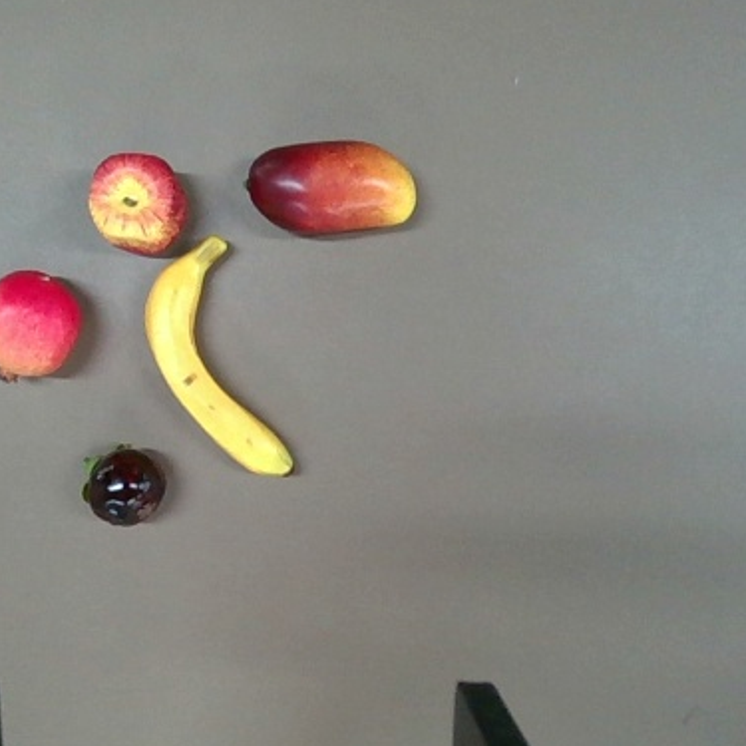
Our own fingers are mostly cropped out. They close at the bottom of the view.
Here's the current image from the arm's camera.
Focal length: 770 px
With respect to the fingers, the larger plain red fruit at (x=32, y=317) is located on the left.
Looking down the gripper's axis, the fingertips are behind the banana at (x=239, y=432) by 43 centimetres.
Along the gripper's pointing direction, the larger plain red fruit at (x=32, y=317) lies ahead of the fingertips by 40 centimetres.
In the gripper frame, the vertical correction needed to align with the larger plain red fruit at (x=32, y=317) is 11 centimetres up.
